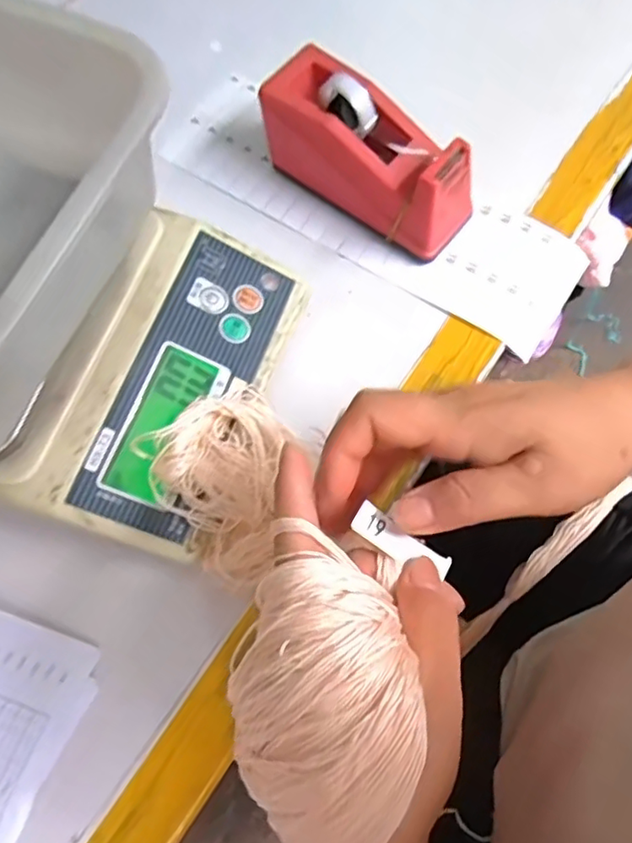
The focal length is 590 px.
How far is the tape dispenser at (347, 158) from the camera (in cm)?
41.5
